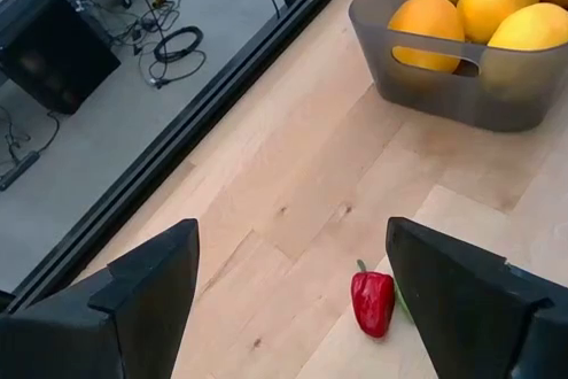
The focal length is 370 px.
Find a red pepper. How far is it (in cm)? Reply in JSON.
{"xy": [372, 302], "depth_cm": 21.2}
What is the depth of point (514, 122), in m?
0.247
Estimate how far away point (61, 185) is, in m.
1.817
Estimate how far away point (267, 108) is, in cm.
36.1
